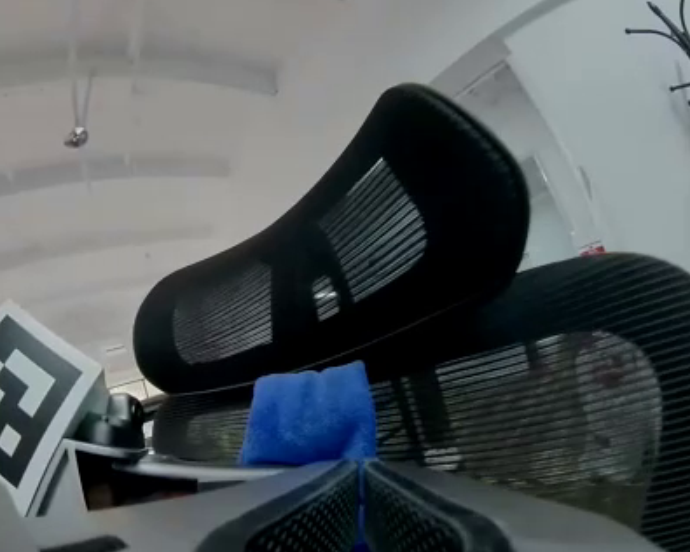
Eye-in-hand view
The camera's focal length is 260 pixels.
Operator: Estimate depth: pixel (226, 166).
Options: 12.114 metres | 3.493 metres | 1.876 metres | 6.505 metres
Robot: 3.493 metres
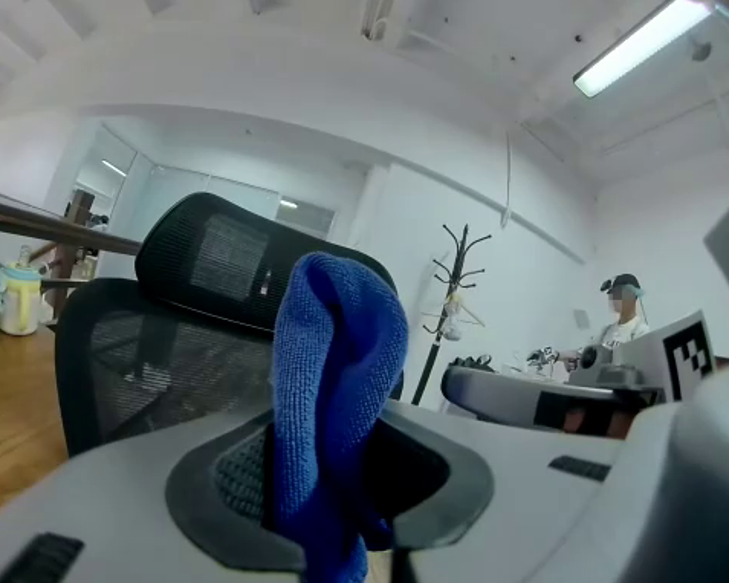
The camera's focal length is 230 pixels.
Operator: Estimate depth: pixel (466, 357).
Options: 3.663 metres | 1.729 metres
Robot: 1.729 metres
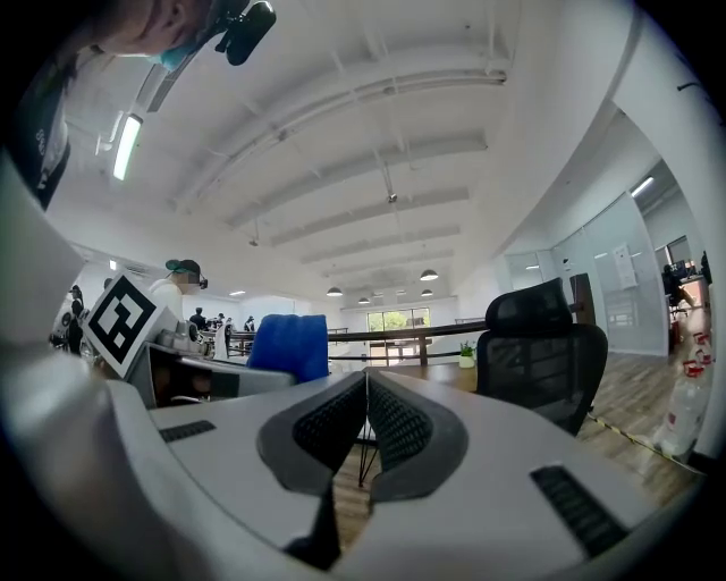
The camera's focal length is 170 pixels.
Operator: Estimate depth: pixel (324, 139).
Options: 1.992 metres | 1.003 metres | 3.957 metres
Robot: 1.992 metres
